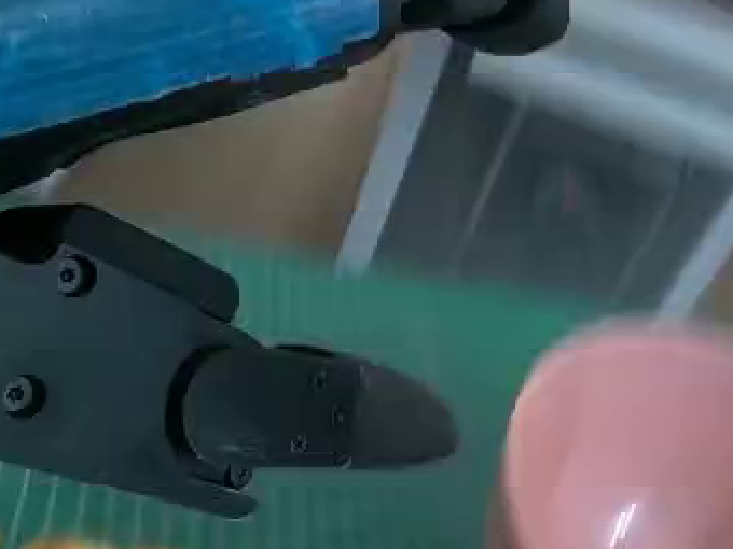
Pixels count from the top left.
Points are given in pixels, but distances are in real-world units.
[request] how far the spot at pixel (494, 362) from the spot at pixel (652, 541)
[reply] 11.4 cm.
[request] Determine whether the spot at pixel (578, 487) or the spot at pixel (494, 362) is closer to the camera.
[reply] The spot at pixel (578, 487).
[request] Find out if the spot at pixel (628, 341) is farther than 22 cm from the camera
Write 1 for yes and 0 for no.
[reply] 1
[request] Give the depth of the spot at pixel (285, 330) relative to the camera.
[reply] 38.2 cm.
